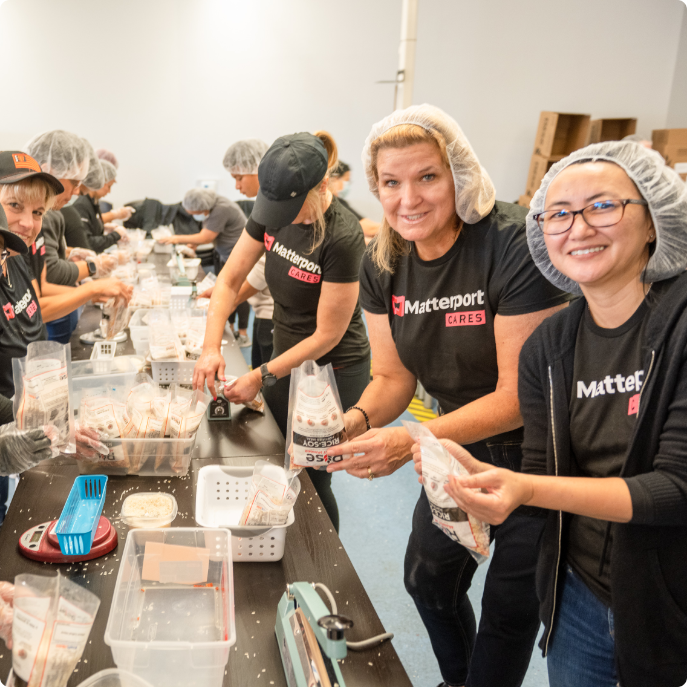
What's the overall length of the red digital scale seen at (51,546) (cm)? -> About 16.9 cm
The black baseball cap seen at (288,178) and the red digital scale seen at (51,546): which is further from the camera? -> The black baseball cap
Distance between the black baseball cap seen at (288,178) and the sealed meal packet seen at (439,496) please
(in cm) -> About 85.8 cm
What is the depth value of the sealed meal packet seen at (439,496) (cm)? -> About 142.0 cm
